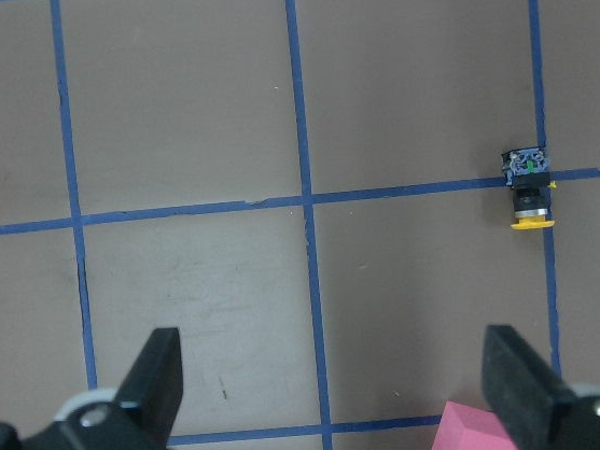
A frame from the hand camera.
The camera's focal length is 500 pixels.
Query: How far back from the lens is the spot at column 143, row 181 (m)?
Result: Roughly 0.508 m.
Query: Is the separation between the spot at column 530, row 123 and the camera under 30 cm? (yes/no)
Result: No.
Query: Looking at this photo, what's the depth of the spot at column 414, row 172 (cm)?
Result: It's 50.5 cm away.
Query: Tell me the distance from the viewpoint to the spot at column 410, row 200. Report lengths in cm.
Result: Approximately 50.7 cm.
